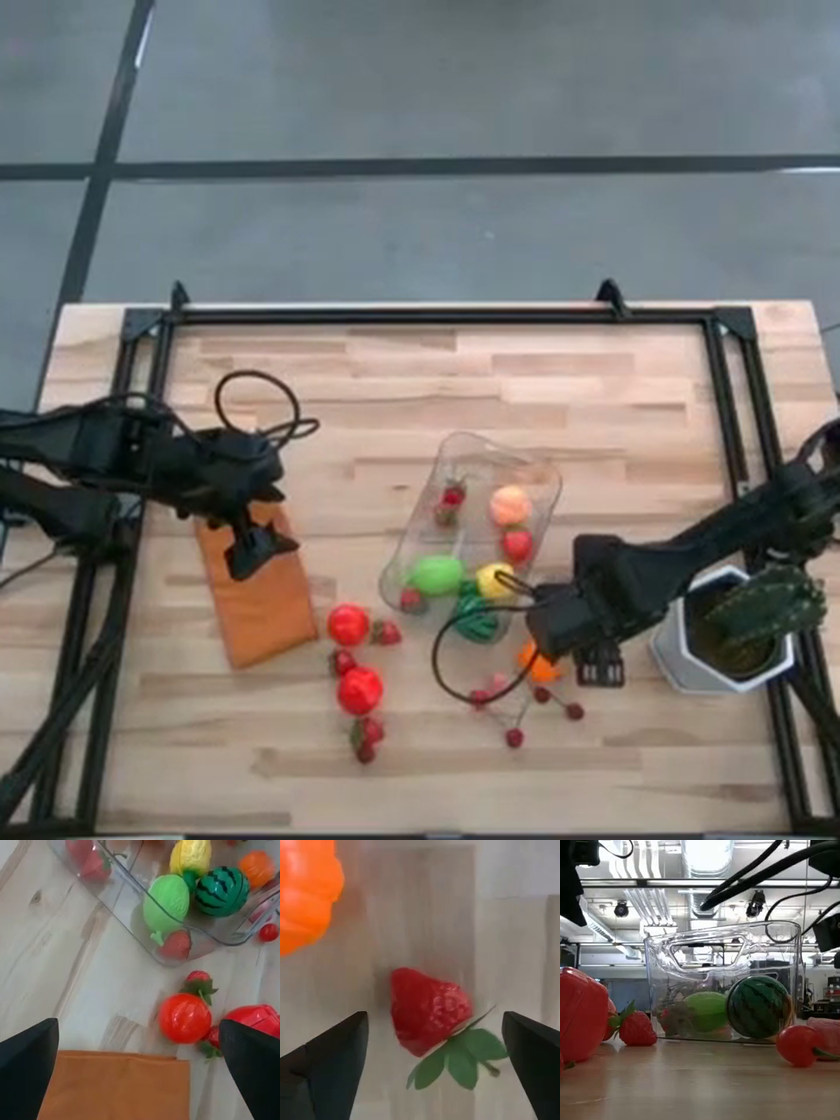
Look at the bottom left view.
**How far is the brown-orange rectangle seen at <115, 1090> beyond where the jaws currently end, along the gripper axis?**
11.0 centimeters

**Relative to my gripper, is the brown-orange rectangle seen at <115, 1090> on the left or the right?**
Left

